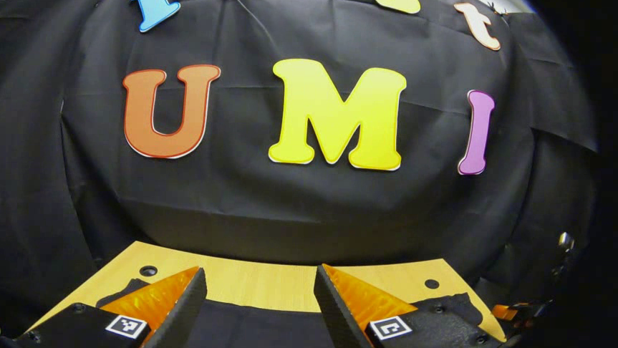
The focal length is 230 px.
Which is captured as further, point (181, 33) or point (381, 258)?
point (381, 258)

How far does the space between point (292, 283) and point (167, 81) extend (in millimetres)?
702

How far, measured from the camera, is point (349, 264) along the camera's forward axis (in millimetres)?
654

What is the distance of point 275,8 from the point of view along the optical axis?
457 mm

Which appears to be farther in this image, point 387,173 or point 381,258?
point 381,258

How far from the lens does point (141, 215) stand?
538mm

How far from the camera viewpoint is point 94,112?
0.435 metres

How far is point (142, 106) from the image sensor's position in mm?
483

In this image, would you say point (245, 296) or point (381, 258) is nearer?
point (245, 296)

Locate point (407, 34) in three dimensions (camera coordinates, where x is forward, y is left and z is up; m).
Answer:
(0.505, -0.309, 0.450)

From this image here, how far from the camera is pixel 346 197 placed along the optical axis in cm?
56.5

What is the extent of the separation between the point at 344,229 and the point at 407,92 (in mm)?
441

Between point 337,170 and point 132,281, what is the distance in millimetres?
607

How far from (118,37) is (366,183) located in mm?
923

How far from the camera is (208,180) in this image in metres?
0.539

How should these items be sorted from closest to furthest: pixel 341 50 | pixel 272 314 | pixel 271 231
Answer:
pixel 272 314, pixel 341 50, pixel 271 231

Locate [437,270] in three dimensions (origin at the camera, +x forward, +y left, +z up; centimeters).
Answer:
(61.8, -44.6, -35.1)

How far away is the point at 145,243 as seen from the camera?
58.4cm

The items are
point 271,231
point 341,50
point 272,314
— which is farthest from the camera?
point 271,231

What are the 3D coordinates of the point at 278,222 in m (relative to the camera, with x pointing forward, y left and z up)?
(0.570, 0.075, -0.141)

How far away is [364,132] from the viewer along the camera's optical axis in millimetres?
535

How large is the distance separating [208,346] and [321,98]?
64.2cm

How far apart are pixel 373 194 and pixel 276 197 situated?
24.8cm
